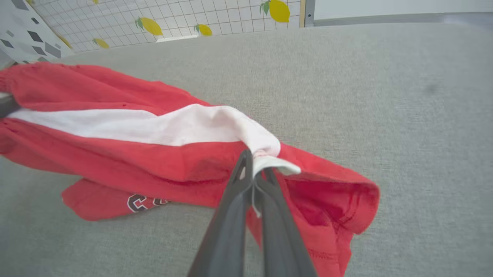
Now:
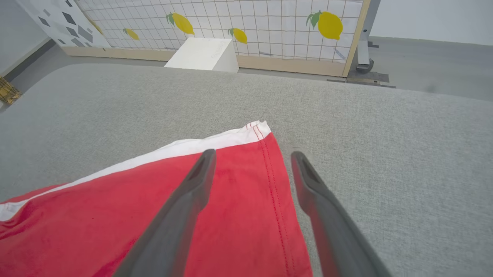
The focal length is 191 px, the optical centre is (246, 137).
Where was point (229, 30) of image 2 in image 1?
[195, 27]
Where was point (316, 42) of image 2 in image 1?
[270, 27]
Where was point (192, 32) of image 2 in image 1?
[160, 33]
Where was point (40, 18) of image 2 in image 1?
[3, 41]
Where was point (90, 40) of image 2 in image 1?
[58, 56]
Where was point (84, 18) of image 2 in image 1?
[52, 34]
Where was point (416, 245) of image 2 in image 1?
[340, 82]
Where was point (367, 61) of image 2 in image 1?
hidden
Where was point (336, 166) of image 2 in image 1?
[287, 60]
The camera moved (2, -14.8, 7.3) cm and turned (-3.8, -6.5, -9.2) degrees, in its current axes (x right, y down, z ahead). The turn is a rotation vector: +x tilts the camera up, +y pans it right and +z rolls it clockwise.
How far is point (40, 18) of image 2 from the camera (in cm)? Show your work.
Match in image 1: (3, 41)
Lens distortion: too large to triangulate
Estimated depth: about 103.0 cm
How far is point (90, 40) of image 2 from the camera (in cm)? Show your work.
Match in image 1: (58, 56)
Lens distortion: too large to triangulate
Estimated depth: about 107.0 cm
